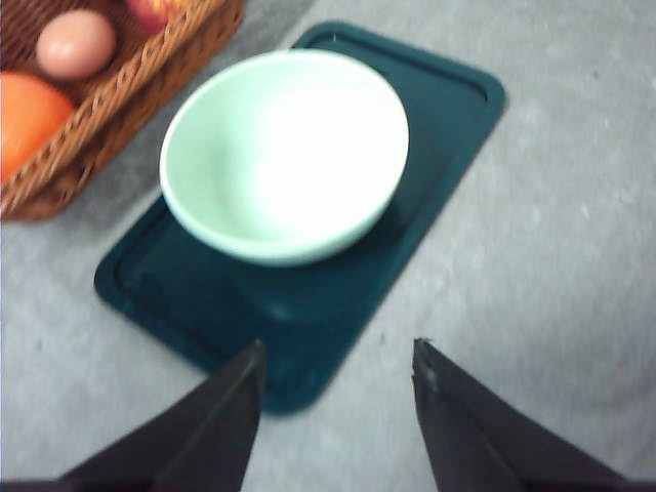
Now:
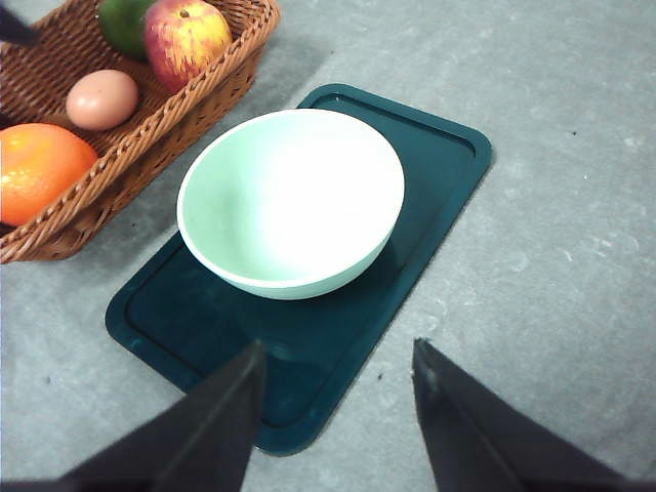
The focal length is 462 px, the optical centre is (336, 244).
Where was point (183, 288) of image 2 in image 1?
[175, 249]
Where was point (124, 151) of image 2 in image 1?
[101, 103]
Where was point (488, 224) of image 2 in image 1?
[499, 177]
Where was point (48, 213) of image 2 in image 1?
[23, 173]
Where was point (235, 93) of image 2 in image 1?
[221, 34]
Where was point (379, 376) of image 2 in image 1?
[381, 338]
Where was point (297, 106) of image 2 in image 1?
[291, 46]
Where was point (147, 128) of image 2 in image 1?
[124, 77]
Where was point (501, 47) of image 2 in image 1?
out of view
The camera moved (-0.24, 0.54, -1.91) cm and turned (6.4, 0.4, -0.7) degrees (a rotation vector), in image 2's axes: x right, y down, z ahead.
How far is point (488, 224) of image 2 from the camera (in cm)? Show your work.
Match in image 1: (499, 177)
Lens distortion: small
With the camera's turn undone = (499, 177) rotated by (-6.4, -0.4, 0.7) degrees = (494, 231)
Shift in y = 231 - 224 = 7 px, too small to triangulate
Estimated depth ~ 31.9 cm
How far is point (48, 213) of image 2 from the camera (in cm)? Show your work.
Match in image 1: (23, 173)
Lens distortion: small
With the camera's turn undone = (23, 173) rotated by (-6.4, -0.4, 0.7) degrees = (22, 221)
Shift in x = 22 - 48 = -26 px
Pixels from centre = 22 - 336 = -314 px
Depth = (focal length * move right - pixels from centre * move ahead) / shift = (462 * (-0.24) - (-314) * (-1.91)) / (-26) = (-110.88 - 599.74) / (-26) = -710.62 / (-26) = 27.3 cm
